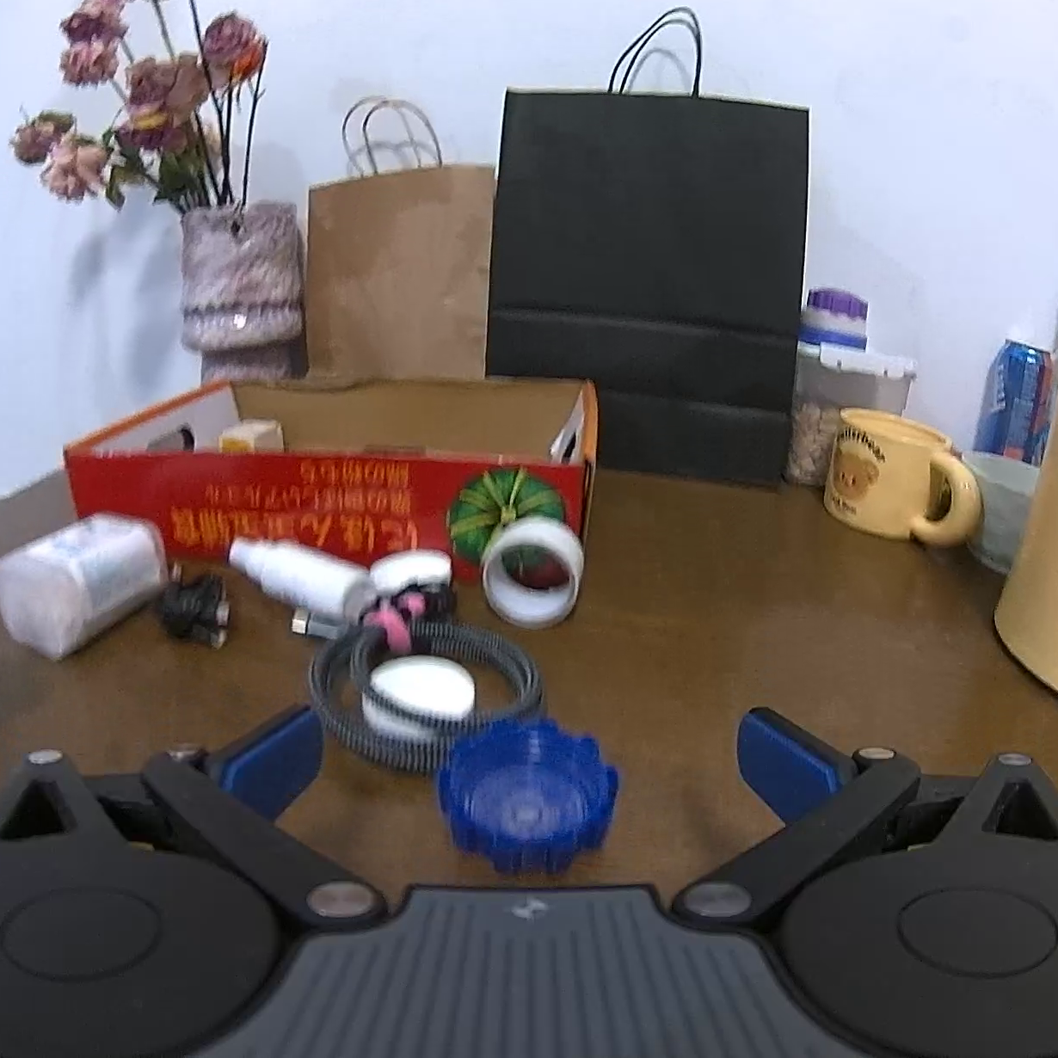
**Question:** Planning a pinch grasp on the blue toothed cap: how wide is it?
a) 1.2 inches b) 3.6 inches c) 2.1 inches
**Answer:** c)

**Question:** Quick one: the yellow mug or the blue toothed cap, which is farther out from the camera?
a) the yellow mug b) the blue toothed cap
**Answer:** a)

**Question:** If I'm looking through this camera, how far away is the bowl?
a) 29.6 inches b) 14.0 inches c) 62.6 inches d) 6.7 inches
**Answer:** b)

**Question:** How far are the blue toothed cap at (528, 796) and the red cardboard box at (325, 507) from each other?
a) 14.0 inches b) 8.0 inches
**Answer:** b)

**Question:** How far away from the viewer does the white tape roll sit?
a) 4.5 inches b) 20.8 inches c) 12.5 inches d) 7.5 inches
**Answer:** c)

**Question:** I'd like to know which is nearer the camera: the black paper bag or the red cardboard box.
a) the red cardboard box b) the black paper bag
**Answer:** a)

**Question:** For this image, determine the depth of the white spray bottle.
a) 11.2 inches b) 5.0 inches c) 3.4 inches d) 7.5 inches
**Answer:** a)

